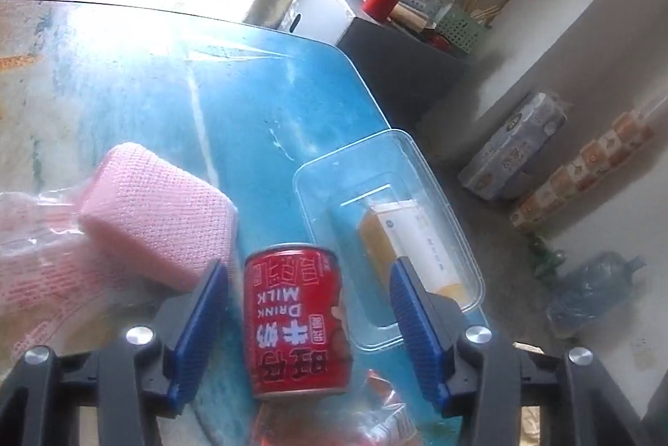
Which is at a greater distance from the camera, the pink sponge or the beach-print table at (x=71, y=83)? the beach-print table
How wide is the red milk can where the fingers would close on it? 5.6 cm
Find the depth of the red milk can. 18.5 cm
